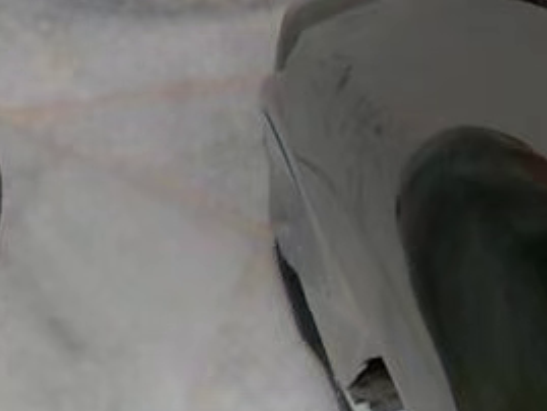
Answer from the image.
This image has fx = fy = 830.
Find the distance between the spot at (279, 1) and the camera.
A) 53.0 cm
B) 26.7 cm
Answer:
A
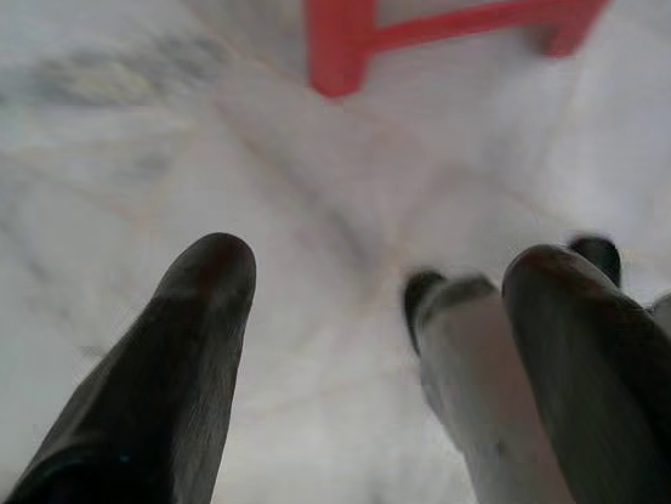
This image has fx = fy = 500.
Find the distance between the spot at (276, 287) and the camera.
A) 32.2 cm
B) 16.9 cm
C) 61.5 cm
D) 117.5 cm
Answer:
C
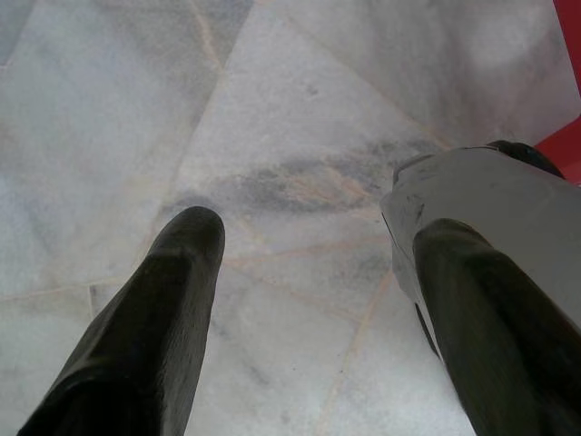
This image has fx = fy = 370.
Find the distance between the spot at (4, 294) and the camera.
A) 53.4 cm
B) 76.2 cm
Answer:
A
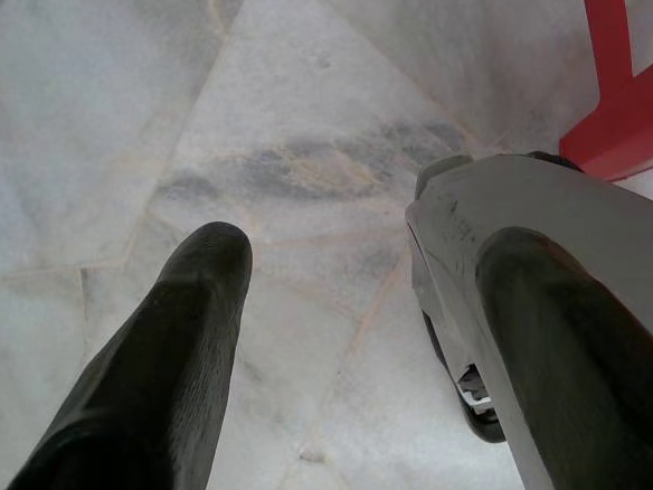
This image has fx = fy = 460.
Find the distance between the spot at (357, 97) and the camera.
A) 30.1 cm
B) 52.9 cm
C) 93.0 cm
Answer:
B
